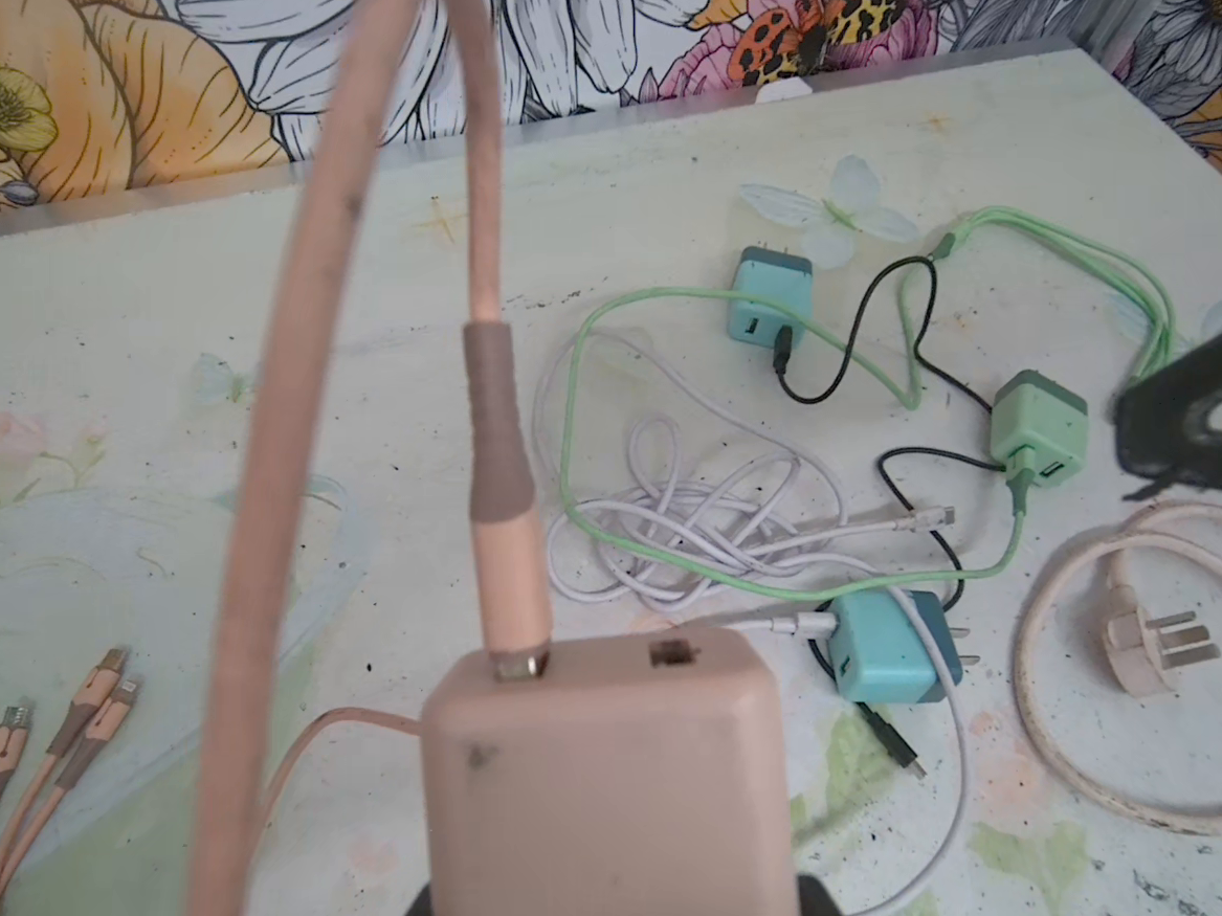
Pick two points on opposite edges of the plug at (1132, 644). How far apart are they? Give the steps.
Actual size ~ 3.6 cm
Opposite edges: (1109, 662), (1174, 613)
Size in pixels = sqrt((1174 - 1109)**2 + (662 - 613)**2) = 81 px
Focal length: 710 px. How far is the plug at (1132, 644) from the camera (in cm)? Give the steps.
Distance = focal length * actual size / size in pixels = 710 * 3.6 / 81 = 31.6 cm
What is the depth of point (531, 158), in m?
0.449
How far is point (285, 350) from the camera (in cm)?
6.1
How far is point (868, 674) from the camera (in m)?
0.285
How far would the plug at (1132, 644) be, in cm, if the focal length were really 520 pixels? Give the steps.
Distance = focal length * actual size / size in pixels = 520 * 3.6 / 81 = 23.1 cm
